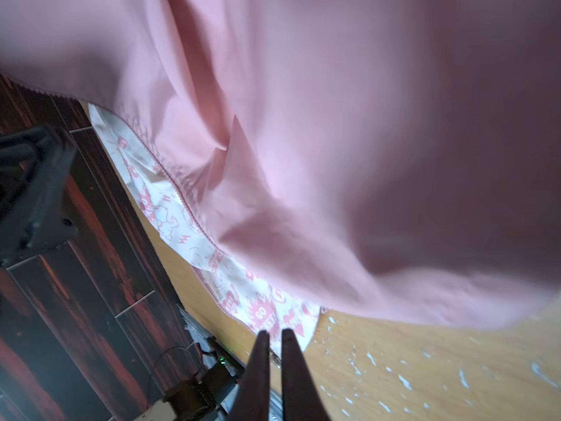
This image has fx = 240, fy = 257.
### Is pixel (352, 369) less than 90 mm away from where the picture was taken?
no

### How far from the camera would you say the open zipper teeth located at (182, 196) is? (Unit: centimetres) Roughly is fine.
19 cm

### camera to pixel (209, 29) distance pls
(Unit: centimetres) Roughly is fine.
11 cm

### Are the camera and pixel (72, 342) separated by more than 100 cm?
no

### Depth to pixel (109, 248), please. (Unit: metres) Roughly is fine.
0.63 m

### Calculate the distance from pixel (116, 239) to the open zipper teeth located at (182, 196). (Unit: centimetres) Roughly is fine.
59 cm

